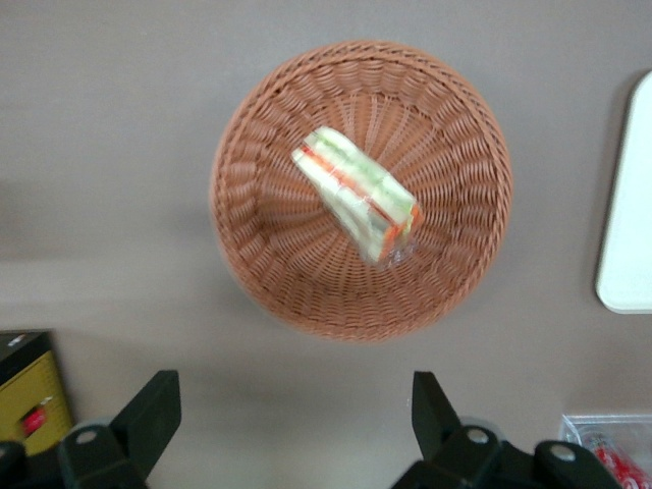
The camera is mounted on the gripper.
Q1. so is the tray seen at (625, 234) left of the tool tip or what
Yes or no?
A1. No

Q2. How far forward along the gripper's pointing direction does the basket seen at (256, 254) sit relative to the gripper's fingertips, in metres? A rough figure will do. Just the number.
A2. 0.26

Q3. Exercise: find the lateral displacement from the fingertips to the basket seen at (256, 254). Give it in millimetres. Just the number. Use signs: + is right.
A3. -64

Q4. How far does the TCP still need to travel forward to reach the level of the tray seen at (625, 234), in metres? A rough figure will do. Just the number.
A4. 0.28

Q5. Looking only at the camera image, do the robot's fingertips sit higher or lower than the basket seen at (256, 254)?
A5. Lower

